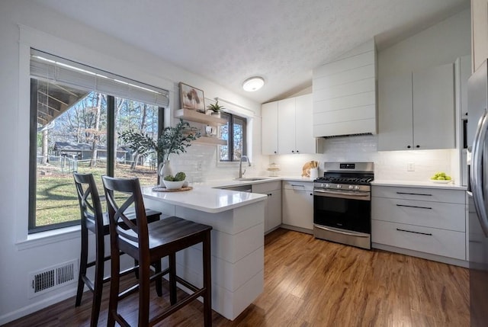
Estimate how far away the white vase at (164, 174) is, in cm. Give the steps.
Edge pixels: (163, 161), (165, 187)
Actual size ≈ 25.7 cm
Size in pixels = √((165 - 163)² + (187 - 161)²) = 26 px
Focal length ≈ 210 px
Depth = focal length × actual size / size in pixels = 210 × 25.7 / 26 = 207.6 cm
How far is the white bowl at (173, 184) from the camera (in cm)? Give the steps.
Edge pixels: (162, 181), (184, 181)
Actual size ≈ 20.8 cm
Size in pixels = 184 - 162 = 22 px
Depth = focal length × actual size / size in pixels = 210 × 20.8 / 22 = 198.5 cm
